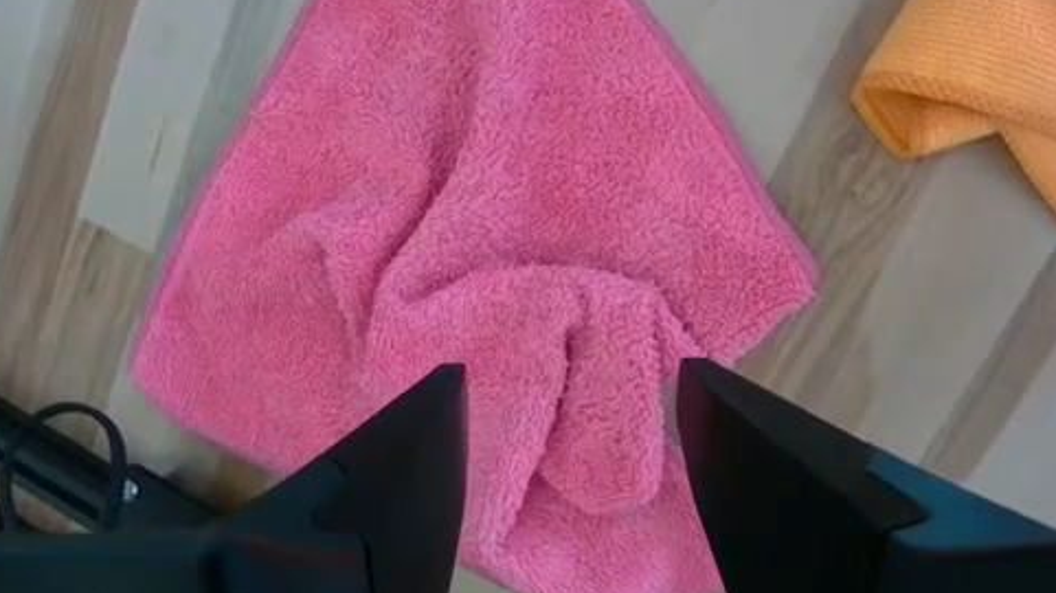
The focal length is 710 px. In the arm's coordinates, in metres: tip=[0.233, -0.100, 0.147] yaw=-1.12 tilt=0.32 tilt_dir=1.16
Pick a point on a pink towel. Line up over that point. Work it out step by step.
Pink towel: at (484, 205)
Where the gripper would land: (619, 280)
Gap right in the picture: about -0.050 m
Gap up in the picture: about 0.026 m
Picture right, in the arm's axes = (cos(yaw), sin(yaw)) = (cos(-1.12), sin(-1.12)) = (0.436, -0.900)
Picture up, in the arm's axes = (-sin(yaw), cos(yaw)) = (0.900, 0.436)
Move = gap right * picture right + gap up * picture up = -0.050 * (0.436, -0.900) + 0.026 * (0.900, 0.436) = (0.002, 0.056) m
Target = tip + move = (0.233, -0.100) + (0.002, 0.056) = (0.235, -0.044) m
Length of the move = sqrt(0.002^2 + 0.056^2) = 0.056 m
Lined up before moving (within 0.02 m)? 0.056 >= 0.02, so no
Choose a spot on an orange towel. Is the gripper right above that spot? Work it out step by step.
Orange towel: at (1039, 45)
Where the gripper would land: (619, 280)
Gap right in the picture: about 0.121 m
Gap up in the picture: about 0.073 m
Picture right, in the arm's axes = (cos(yaw), sin(yaw)) = (cos(-1.12), sin(-1.12)) = (0.436, -0.900)
Picture up, in the arm's axes = (-sin(yaw), cos(yaw)) = (0.900, 0.436)
Move = gap right * picture right + gap up * picture up = 0.121 * (0.436, -0.900) + 0.073 * (0.900, 0.436) = (0.118, -0.077) m
Target = tip + move = (0.233, -0.100) + (0.118, -0.077) = (0.351, -0.177) m
Length of the move = sqrt(0.118^2 + (-0.077)^2) = 0.141 m
Lined up (within 0.02 m)? 0.141 >= 0.02, so no
